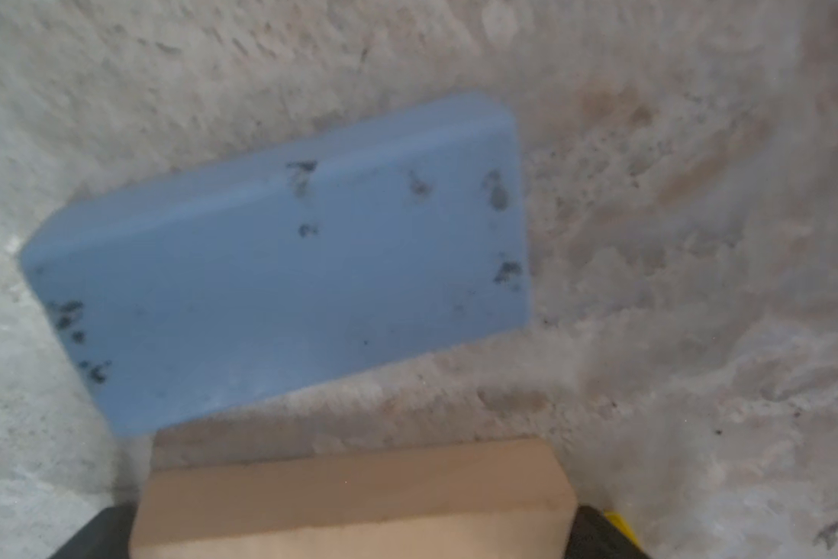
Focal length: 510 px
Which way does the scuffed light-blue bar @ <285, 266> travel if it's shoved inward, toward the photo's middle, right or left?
Right
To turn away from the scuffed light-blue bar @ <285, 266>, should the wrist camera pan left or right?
Right
